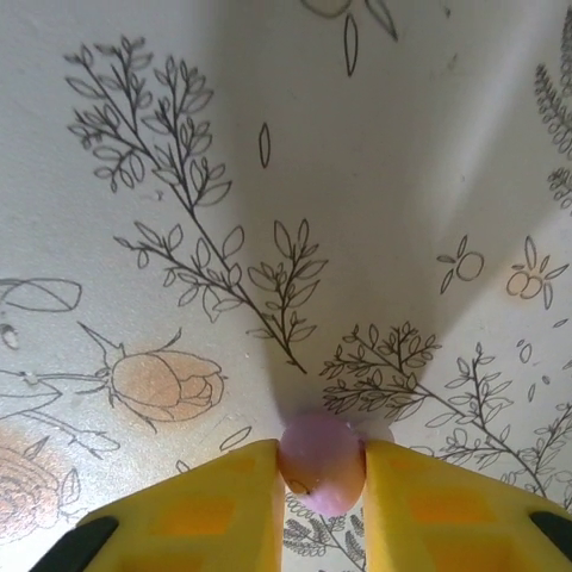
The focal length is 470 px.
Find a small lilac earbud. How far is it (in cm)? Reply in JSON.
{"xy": [322, 459], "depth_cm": 8.1}
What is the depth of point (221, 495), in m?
0.071
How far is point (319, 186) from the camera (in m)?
0.069
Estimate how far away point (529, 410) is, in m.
0.113
